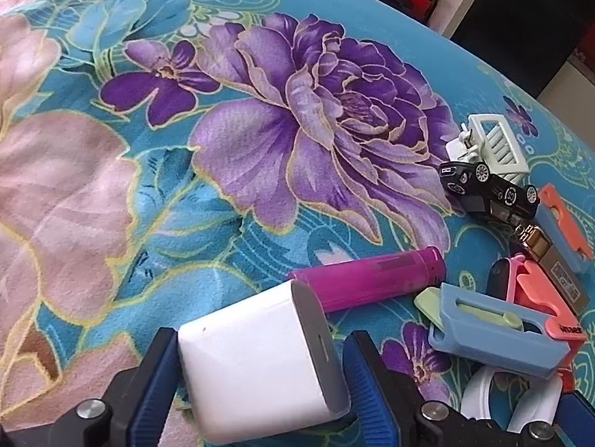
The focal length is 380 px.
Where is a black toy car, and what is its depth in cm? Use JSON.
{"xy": [490, 195], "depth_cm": 19.0}
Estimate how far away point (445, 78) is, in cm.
28.2
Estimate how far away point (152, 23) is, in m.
0.228
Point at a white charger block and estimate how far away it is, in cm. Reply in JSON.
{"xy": [260, 363], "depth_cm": 10.2}
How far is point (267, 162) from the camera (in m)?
0.191
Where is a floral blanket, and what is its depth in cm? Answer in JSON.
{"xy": [160, 123], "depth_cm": 18.6}
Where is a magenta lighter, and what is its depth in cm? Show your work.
Location: (345, 285)
Edges: (364, 258), (372, 301)
Apparent size = √((372 − 364)² + (301 − 258)²) = 44 px
True size ≈ 1.9 cm
Depth = focal length × true size / apparent size = 380 × 1.9 / 44 = 16.4 cm
